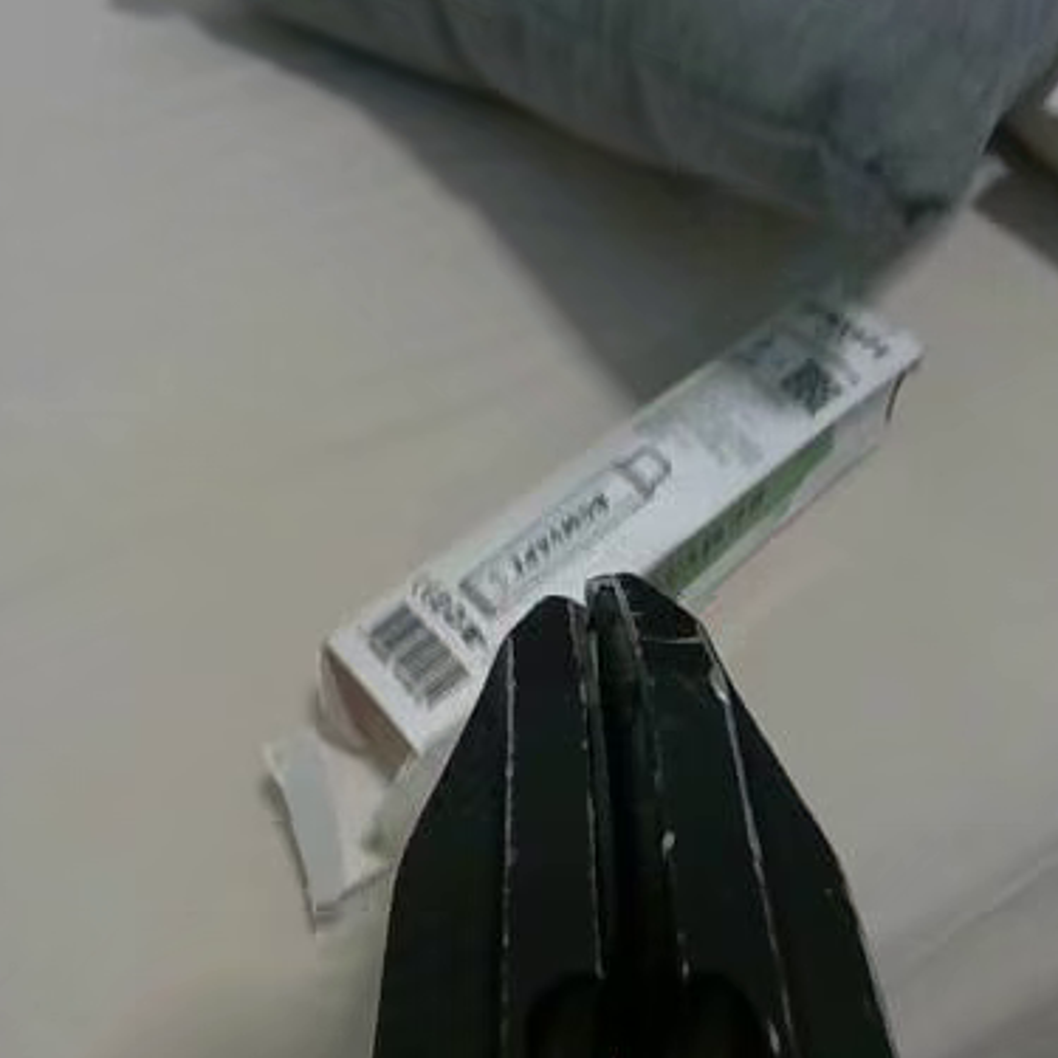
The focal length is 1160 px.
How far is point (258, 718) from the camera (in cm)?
25.7
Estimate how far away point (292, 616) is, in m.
0.269
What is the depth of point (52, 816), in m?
0.252
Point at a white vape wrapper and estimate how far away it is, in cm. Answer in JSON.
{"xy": [675, 497], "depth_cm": 23.6}
